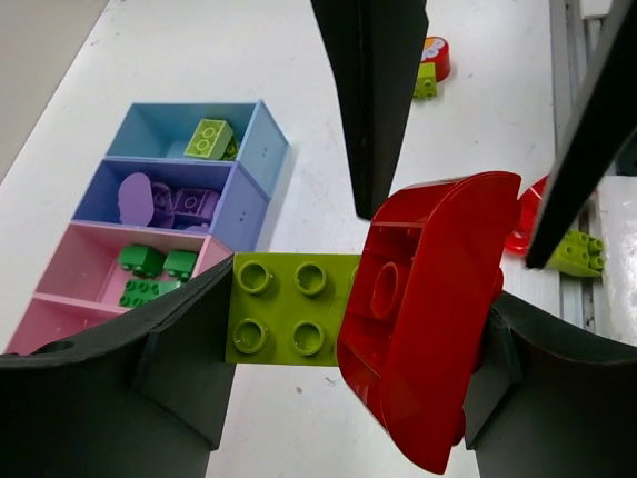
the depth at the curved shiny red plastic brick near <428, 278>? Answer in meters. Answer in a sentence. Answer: The depth of the curved shiny red plastic brick near <428, 278> is 0.086 m.
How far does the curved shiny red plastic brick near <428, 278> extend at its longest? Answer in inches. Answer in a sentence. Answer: The longest measurement of the curved shiny red plastic brick near <428, 278> is around 2.0 in.
